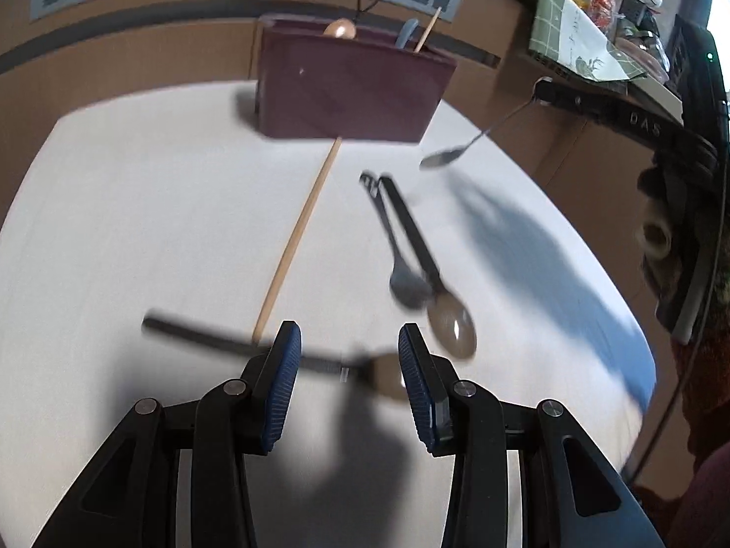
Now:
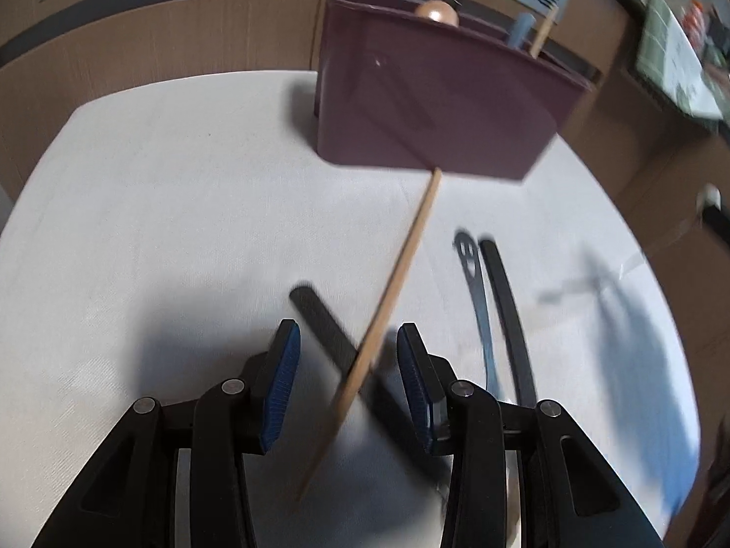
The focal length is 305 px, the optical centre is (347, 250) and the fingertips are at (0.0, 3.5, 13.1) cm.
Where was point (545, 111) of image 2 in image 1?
[424, 88]
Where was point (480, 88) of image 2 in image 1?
[371, 78]
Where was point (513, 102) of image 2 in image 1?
[397, 85]
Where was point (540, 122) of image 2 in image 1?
[422, 97]
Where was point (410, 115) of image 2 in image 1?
[323, 103]
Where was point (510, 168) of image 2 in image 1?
[403, 134]
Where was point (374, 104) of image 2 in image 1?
[298, 96]
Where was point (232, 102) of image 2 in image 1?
[194, 105]
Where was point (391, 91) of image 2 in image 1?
[309, 87]
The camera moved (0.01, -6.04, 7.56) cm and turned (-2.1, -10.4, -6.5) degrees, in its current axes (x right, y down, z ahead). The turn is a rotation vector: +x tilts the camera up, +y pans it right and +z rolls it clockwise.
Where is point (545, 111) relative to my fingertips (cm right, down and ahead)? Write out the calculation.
Match in image 1: (424, 88)
Lens distortion: too large to triangulate
Depth ≈ 16.5 cm
Right of the camera ≈ 14.0 cm
Down from the camera ≈ -9.8 cm
From the fingertips = (right, down, depth) - fingertips = (14.0, -9.8, 16.5) - (0.0, 3.5, 13.1) = (14.0, -13.3, 3.4) cm
Is that point where the fingertips would close? no
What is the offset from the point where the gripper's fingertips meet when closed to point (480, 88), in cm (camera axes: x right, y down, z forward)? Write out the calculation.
Match in image 1: (371, 78)
Lens distortion: too large to triangulate
Depth ≈ 15.1 cm
Right of the camera ≈ 8.0 cm
Down from the camera ≈ -9.6 cm
From the fingertips = (right, down, depth) - fingertips = (8.0, -9.6, 15.1) - (0.0, 3.5, 13.1) = (8.0, -13.1, 2.0) cm
Is that point where the fingertips would close? no
